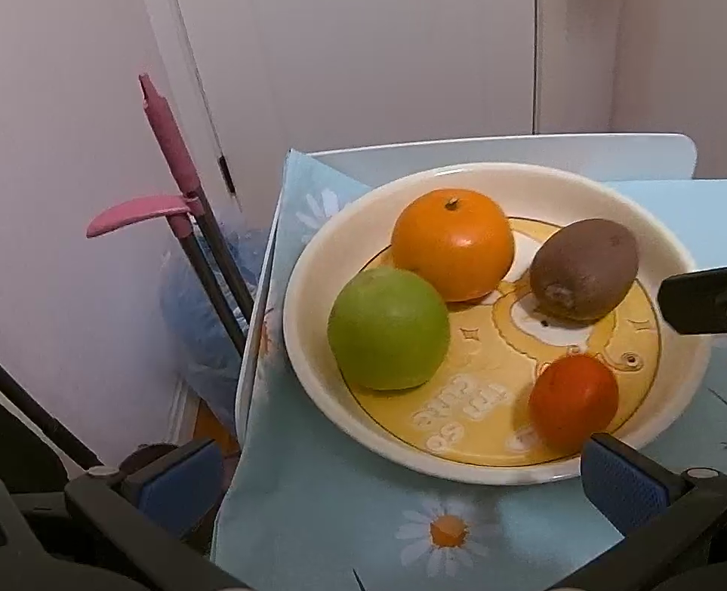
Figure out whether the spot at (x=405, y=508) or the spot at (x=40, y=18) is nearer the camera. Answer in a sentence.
Between the spot at (x=40, y=18) and the spot at (x=405, y=508), the one more in the foreground is the spot at (x=405, y=508).
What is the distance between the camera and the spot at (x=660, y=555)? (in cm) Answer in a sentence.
As far as I can tell, the spot at (x=660, y=555) is 6.5 centimeters from the camera.
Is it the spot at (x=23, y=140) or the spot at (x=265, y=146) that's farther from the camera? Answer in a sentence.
Between the spot at (x=23, y=140) and the spot at (x=265, y=146), the greater distance from the camera belongs to the spot at (x=265, y=146).
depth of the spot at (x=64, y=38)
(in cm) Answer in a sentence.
The camera is separated from the spot at (x=64, y=38) by 78.6 centimeters.
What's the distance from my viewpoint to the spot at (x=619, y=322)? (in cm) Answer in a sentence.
Along the camera's viewing axis, the spot at (x=619, y=322) is 26.7 centimeters out.
